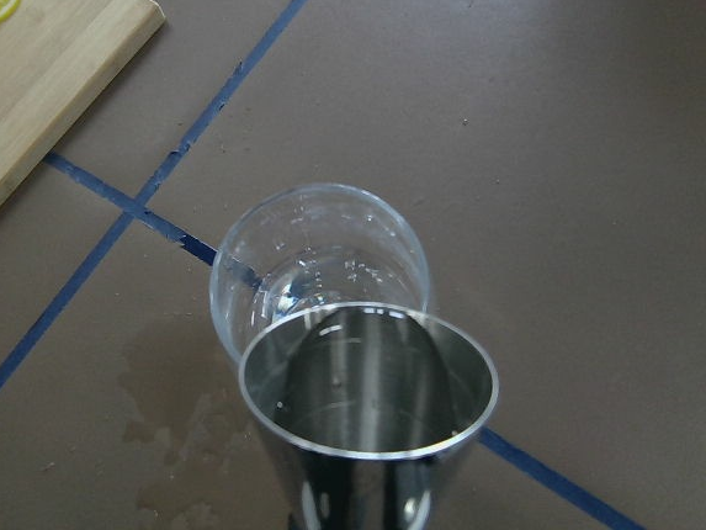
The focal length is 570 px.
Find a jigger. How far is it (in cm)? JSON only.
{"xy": [340, 375], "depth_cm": 21.6}
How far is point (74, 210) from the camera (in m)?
0.402
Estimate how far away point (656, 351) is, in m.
0.334
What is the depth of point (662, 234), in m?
0.358
